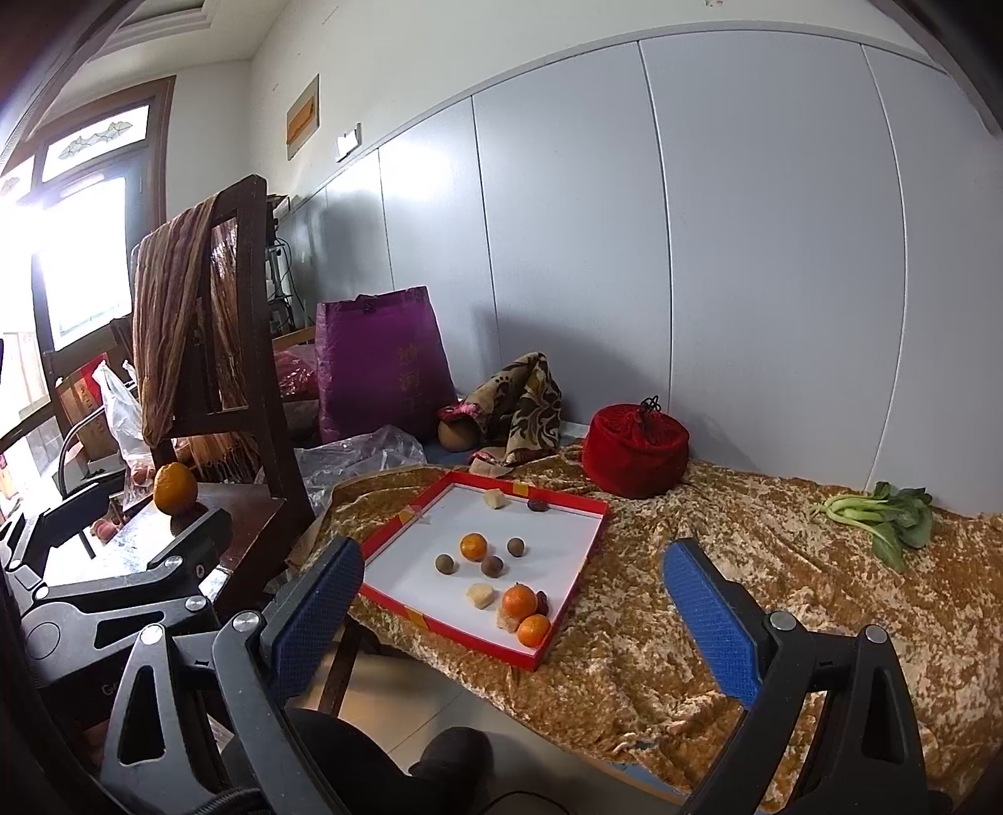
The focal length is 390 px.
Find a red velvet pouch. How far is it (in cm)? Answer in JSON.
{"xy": [635, 454], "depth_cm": 53.7}
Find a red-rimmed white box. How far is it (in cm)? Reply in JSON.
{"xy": [402, 581], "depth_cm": 42.9}
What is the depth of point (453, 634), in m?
0.343
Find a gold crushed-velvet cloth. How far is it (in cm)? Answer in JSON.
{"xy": [625, 686], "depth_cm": 28.0}
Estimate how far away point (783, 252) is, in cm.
40.8
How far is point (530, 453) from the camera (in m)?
0.643
